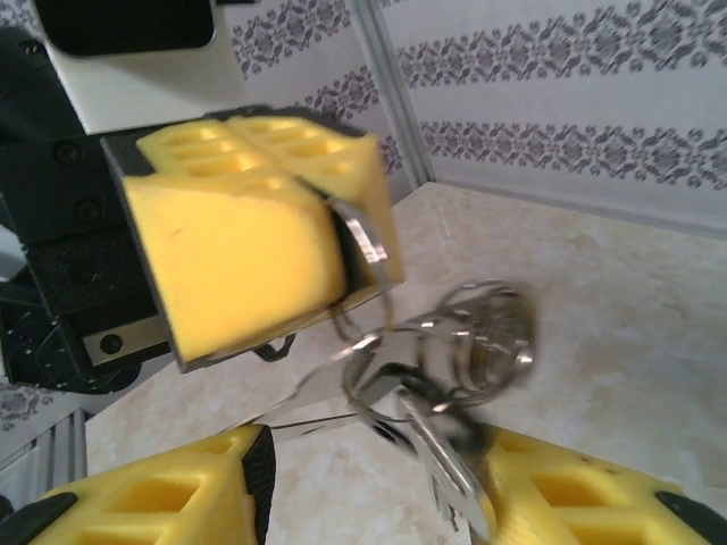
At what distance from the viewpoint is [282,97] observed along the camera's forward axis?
2.382 feet

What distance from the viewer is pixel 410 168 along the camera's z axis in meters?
0.89

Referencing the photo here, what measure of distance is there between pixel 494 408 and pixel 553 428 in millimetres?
55

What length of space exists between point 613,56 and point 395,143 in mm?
431

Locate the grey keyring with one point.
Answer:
[365, 244]

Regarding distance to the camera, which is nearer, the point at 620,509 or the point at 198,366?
the point at 620,509

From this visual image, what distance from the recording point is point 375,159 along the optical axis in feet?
0.28

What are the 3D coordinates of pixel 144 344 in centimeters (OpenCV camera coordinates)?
(-6.7, 2.0, 13.5)

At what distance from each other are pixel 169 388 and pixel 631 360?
585 millimetres

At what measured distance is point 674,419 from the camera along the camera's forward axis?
348 millimetres

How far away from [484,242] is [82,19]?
0.58 meters

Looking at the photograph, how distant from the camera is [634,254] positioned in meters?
0.50

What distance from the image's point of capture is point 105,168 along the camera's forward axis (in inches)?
4.58

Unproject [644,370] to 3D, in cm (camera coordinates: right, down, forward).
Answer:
(24.7, 8.2, 39.0)

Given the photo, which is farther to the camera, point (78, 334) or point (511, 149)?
point (511, 149)

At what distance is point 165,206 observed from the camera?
7.2 centimetres

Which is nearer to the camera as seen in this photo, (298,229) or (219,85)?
(298,229)

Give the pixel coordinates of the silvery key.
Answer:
(437, 461)

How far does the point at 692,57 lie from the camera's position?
0.43 m
